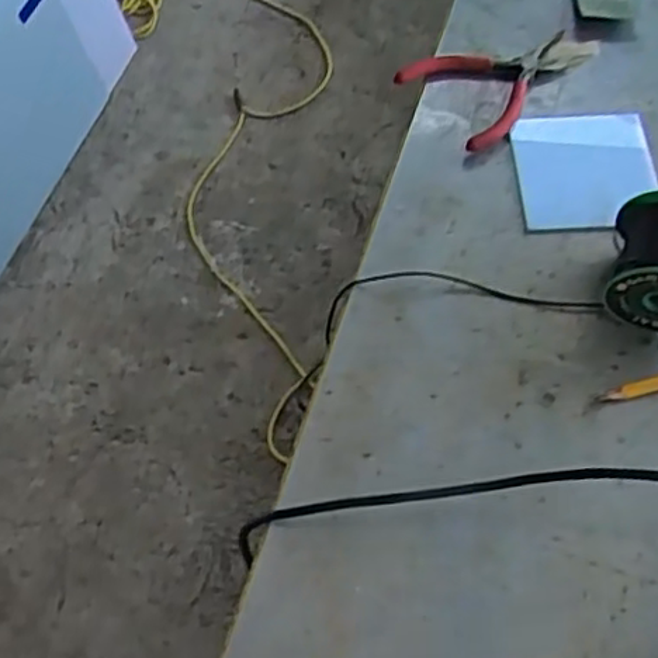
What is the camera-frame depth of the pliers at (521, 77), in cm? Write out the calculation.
Opposite edges: (471, 152), (595, 40)
Real span parallel to the image plane ≈ 13.5 cm
Span in the image = √((595 - 471)² + (152 - 40)²) = 167 px
Focal length ≈ 890 px
Depth = focal length · real span / span in the image = 890 · 13.5 / 167 = 71.9 cm
